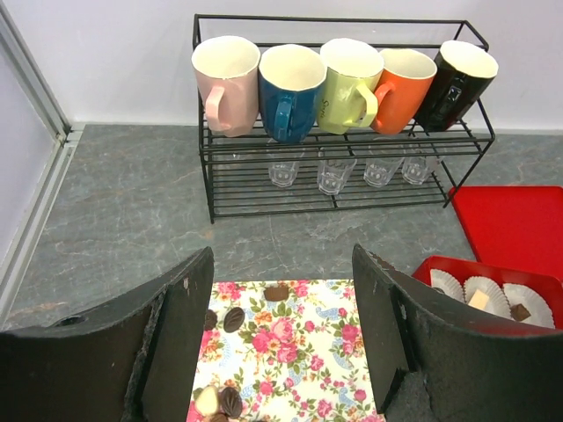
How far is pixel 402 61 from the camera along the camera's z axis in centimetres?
46.7

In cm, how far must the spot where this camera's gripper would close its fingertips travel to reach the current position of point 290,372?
35.3

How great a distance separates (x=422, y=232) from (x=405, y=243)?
0.04m

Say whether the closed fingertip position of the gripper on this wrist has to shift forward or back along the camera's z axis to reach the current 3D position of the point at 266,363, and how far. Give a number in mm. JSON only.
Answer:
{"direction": "forward", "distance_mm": 301}

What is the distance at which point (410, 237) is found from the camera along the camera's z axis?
1.939 ft

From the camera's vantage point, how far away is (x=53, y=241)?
53.0 centimetres

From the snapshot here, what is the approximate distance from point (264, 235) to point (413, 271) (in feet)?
0.82

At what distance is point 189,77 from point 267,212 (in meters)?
0.30

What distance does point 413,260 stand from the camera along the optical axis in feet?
1.85

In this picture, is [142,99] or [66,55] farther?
[142,99]

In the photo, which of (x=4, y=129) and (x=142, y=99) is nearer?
(x=4, y=129)

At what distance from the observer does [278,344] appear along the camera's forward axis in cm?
46.5

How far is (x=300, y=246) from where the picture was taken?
56.2cm

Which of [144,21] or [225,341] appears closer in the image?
[225,341]

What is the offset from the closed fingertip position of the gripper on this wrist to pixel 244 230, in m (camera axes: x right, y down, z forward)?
(-0.067, 0.012, 0.422)

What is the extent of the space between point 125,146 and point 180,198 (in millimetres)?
174

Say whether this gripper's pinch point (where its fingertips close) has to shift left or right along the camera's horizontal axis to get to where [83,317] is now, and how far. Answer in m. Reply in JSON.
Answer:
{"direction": "left", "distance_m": 0.044}

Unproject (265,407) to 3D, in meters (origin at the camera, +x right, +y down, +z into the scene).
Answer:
(-0.026, 0.240, 0.421)

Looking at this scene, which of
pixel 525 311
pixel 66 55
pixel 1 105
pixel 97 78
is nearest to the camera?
pixel 525 311

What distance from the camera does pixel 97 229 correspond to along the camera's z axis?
1.802ft

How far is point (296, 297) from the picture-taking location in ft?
1.67

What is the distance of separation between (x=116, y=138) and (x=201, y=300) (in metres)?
0.65

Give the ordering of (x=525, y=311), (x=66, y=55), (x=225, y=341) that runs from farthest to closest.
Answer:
(x=66, y=55)
(x=525, y=311)
(x=225, y=341)

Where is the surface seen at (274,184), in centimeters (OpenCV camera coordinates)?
(-2.1, -5.0, 61.7)

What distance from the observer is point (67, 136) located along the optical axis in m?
0.69

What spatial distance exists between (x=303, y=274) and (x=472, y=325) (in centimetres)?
47.1

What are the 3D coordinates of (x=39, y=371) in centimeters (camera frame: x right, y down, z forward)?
(-3.5, 2.2, 4.8)
